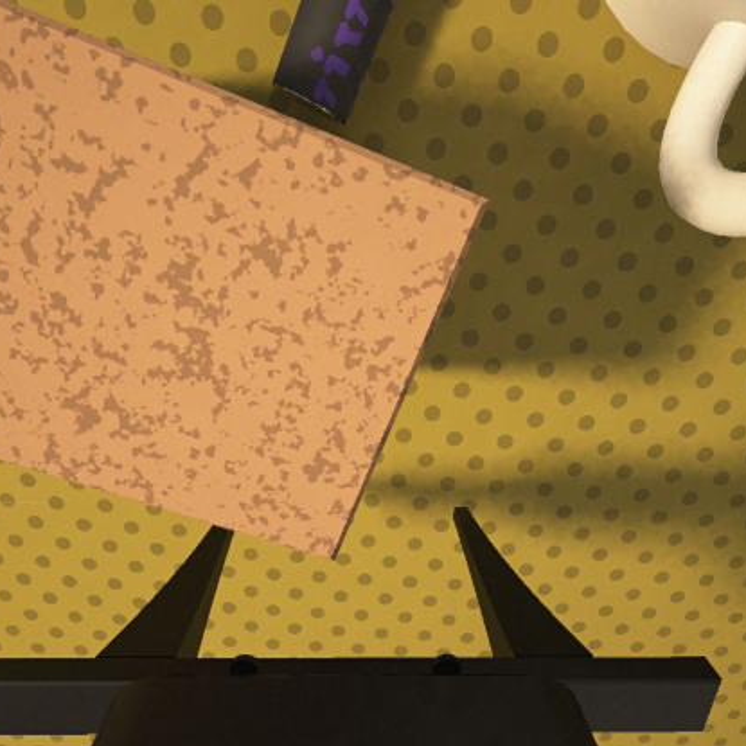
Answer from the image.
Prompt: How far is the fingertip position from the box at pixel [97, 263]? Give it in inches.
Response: About 4 inches

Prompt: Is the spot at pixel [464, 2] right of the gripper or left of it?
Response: Right

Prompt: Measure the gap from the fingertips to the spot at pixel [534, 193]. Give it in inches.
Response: About 4 inches

